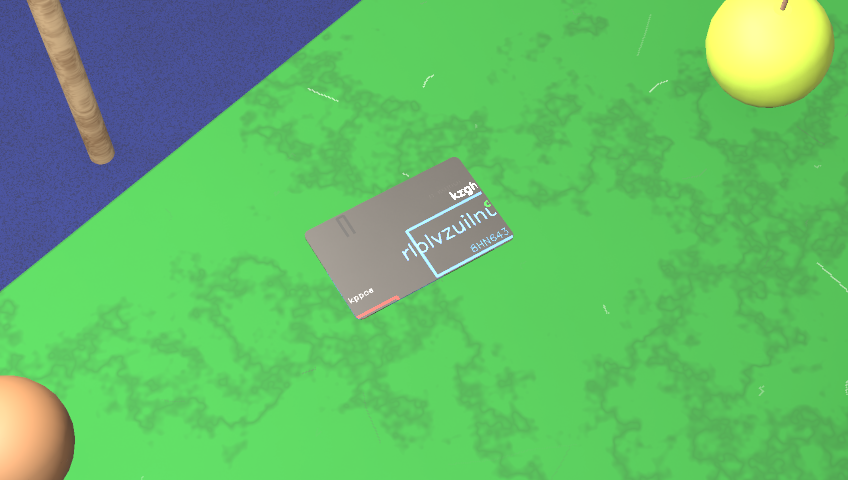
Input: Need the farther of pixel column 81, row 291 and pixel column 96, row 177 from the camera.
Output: Pixel column 96, row 177 is more distant.
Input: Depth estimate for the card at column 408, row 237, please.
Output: Its depth is about 63.5 cm.
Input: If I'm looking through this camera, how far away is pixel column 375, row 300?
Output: Maybe 61.8 cm.
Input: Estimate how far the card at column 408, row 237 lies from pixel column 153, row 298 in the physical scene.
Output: Close to 12.2 cm.
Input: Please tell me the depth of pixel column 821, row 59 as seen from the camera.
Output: I'd say 63.5 cm.
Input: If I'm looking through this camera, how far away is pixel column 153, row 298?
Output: Somewhere near 62.0 cm.
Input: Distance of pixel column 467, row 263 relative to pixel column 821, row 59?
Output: About 19.4 cm.
